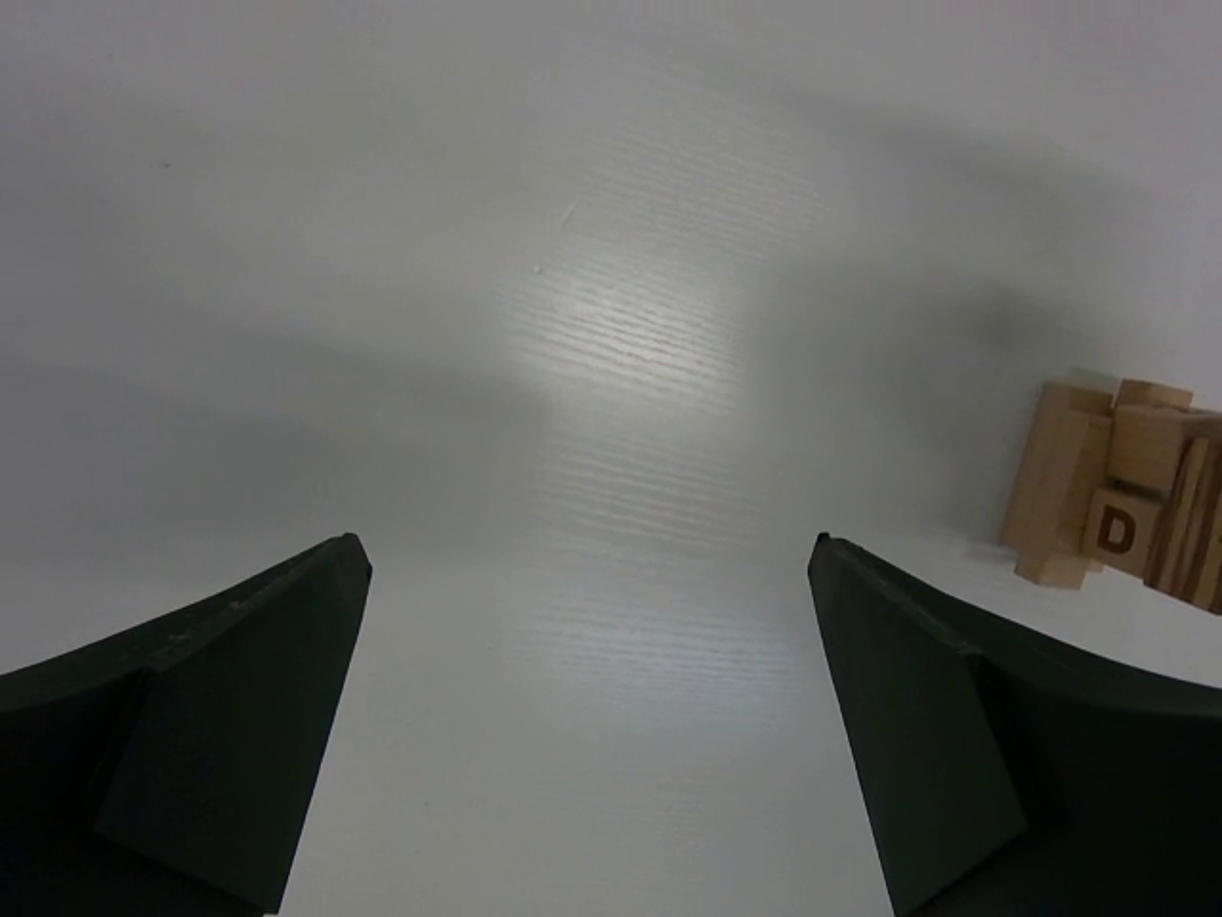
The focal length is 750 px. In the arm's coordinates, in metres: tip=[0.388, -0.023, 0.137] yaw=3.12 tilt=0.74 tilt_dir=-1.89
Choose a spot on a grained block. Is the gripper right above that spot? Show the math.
Grained block: at (1121, 526)
Going straight down, the gripper lands at: (505, 453)
Gap right in the picture ≈ 0.239 m
Gap up in the picture ≈ -0.034 m
Picture right, in the arm's axes = (cos(yaw), sin(yaw)) = (cos(3.12), sin(3.12)) = (-1.000, 0.022)
Picture up, in the arm's axes = (-sin(yaw), cos(yaw)) = (-0.022, -1.000)
Move = gap right · picture right + gap up · picture up = 0.239 · (-1.000, 0.022) + (-0.034) · (-0.022, -1.000) = (-0.238, 0.039) m
Goal = tip + move = (0.388, -0.023) + (-0.238, 0.039) = (0.150, 0.016) m
Distance to move = √((-0.238)² + 0.039²) = 0.241 m
Lined up (within 0.02 m)? 0.241 ≥ 0.02, so no
